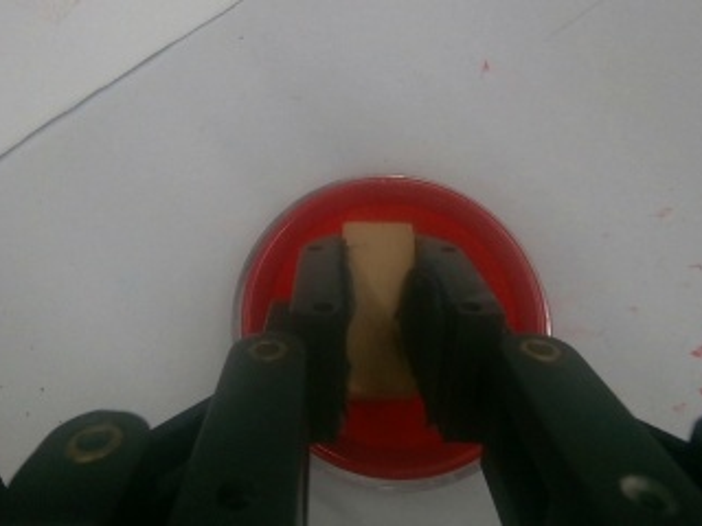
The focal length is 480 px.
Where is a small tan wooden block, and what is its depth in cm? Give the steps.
Pixel: (380, 242)
Edges: (378, 224), (380, 395)
Size in the image = √((380 - 378)² + (395 - 224)²) = 171 px
Physical size ≈ 3.4 cm
Distance = focal length · physical size / size in the image = 480 · 3.4 / 171 = 9.5 cm
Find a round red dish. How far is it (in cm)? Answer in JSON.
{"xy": [389, 448], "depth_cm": 10.9}
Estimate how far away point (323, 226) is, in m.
0.127
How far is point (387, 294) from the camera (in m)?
0.097
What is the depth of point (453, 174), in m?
0.147
